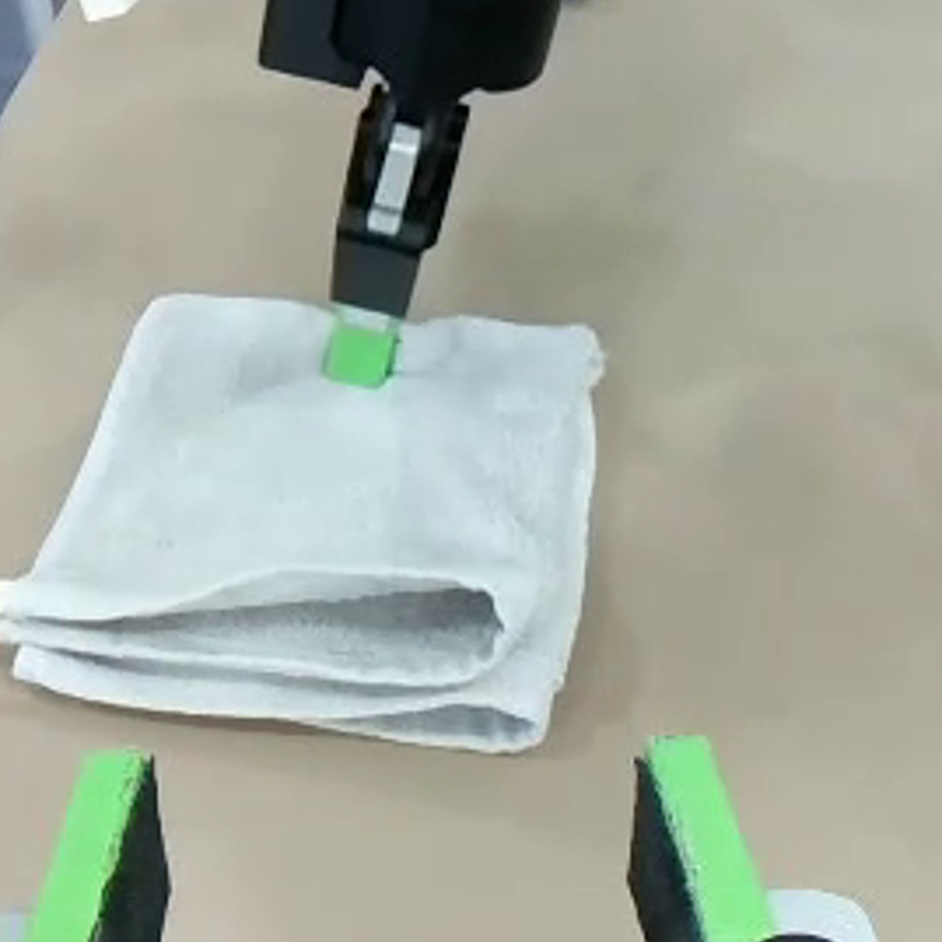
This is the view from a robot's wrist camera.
The breadth of the towel seen at (337, 520) is about 186 mm.
The towel seen at (337, 520) appears at a camera distance of 445 mm.
